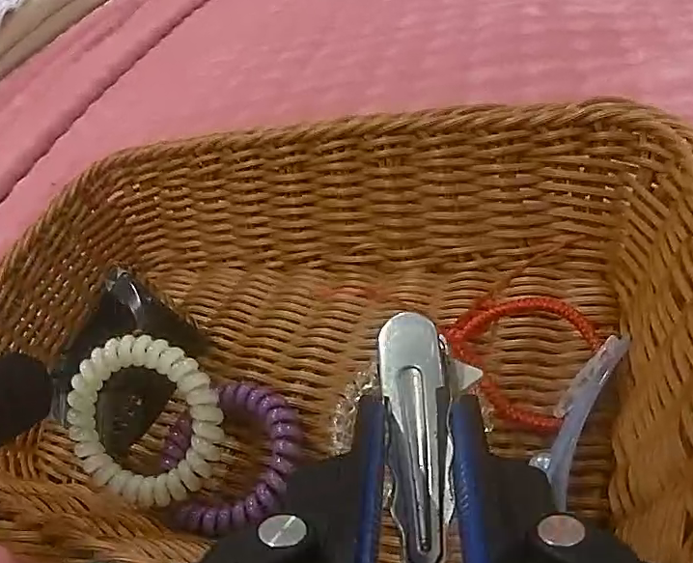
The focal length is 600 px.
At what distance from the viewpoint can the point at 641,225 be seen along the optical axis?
7.12 inches

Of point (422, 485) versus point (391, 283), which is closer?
point (422, 485)

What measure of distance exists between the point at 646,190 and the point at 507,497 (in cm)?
13.4

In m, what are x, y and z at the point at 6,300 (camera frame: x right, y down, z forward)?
(-0.156, 0.009, 0.240)

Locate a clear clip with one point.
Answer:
(577, 410)

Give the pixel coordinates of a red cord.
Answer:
(519, 323)

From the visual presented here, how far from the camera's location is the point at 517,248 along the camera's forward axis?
21.8cm

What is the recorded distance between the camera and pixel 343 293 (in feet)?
0.789

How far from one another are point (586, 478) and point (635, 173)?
0.338ft

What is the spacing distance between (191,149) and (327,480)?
209 millimetres

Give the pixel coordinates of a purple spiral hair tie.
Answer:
[249,478]

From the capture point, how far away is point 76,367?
0.210 metres

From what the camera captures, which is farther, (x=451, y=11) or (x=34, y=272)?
(x=451, y=11)

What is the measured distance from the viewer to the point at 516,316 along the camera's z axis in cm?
20.0

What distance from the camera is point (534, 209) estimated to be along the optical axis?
21.0 centimetres

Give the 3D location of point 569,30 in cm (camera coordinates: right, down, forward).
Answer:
(15.3, -17.8, 37.1)

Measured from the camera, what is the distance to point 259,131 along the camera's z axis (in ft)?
0.819

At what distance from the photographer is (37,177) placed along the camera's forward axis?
468 millimetres

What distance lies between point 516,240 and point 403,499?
0.135 metres

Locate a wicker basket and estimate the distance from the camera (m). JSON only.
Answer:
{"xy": [674, 266], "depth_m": 0.148}

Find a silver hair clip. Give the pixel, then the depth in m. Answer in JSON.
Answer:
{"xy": [413, 410], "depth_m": 0.116}

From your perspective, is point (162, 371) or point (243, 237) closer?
point (162, 371)

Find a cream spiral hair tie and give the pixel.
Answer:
[143, 410]
